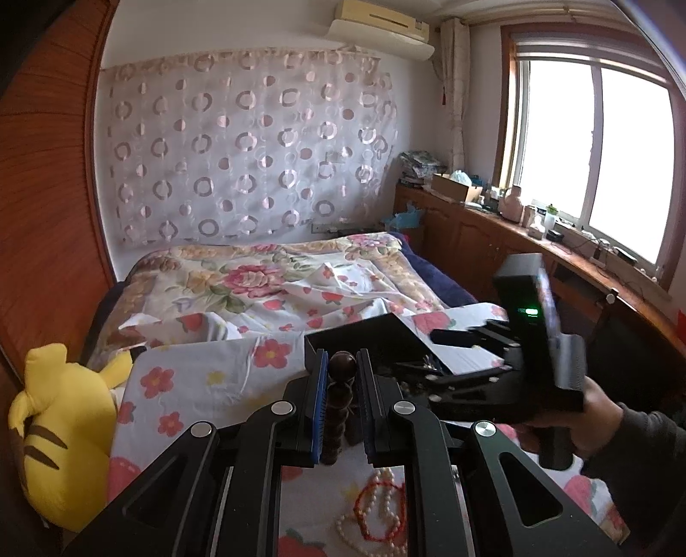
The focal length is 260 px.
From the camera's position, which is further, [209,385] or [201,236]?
[201,236]

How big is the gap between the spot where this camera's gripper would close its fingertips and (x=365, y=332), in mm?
211

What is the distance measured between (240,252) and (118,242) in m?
1.28

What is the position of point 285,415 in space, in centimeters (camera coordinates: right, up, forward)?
(-1.8, -3.9, 7.4)

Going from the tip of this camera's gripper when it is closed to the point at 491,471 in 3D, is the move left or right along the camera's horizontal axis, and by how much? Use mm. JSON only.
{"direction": "right", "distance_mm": 37}

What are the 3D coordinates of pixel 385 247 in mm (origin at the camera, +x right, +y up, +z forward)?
(219, 225, 1333)

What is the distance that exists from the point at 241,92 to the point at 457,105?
1.65 m

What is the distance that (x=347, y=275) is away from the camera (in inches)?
44.34

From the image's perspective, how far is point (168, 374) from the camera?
28.8 cm

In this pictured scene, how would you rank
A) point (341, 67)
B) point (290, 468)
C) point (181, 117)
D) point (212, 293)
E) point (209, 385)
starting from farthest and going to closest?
1. point (341, 67)
2. point (181, 117)
3. point (212, 293)
4. point (209, 385)
5. point (290, 468)

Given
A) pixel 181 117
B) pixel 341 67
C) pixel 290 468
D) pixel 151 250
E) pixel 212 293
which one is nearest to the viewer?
pixel 290 468

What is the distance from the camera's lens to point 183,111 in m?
1.25

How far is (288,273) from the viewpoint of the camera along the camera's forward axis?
1.10m

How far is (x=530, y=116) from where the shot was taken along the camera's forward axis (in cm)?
126.5

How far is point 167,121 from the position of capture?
48.60 inches

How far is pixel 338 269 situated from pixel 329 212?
1.08 m

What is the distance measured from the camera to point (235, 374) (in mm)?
309

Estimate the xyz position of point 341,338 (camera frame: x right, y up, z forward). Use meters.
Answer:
(-0.001, -0.058, 0.324)

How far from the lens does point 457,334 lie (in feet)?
0.85

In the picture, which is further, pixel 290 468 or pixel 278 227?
pixel 278 227

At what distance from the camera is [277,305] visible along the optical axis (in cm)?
89.1

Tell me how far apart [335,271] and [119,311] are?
89.6 centimetres

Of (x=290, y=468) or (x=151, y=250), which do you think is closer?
(x=290, y=468)

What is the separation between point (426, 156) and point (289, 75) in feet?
4.43

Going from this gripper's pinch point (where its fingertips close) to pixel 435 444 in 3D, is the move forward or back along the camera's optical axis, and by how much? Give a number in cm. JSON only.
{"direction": "back", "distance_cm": 7.1}

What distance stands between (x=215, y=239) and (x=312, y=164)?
3.088ft

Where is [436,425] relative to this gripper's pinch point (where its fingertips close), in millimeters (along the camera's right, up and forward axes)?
(28, -5, -63)
